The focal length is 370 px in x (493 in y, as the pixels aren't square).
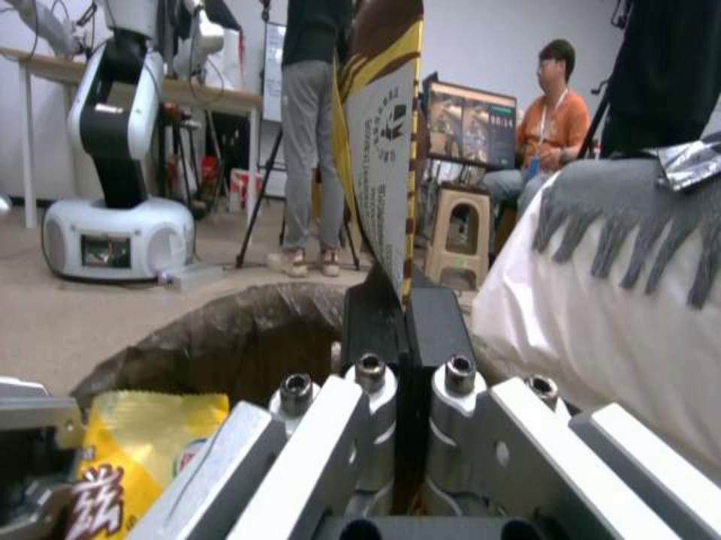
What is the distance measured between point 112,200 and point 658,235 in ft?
5.57

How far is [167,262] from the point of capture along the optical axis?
59.72 inches

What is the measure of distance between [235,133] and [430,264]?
1.59 meters

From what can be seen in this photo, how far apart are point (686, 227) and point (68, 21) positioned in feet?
6.75

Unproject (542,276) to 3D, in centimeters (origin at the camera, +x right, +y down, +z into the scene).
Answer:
(34.3, 0.9, 69.6)

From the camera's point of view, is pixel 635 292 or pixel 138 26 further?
pixel 138 26

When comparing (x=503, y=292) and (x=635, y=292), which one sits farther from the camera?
(x=503, y=292)

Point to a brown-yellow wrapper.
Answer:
(386, 160)

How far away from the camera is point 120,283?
5.046 ft

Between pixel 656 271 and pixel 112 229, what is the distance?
5.381ft

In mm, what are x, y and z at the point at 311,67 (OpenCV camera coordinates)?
(-213, -641, 1544)

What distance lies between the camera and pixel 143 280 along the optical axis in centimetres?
152.5

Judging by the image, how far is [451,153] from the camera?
197.5 centimetres

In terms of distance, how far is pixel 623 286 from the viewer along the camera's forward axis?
0.54 metres

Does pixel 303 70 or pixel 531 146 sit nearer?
pixel 303 70

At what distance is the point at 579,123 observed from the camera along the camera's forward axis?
80.45 inches

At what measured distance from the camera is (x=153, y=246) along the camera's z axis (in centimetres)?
147.3

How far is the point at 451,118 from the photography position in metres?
1.98
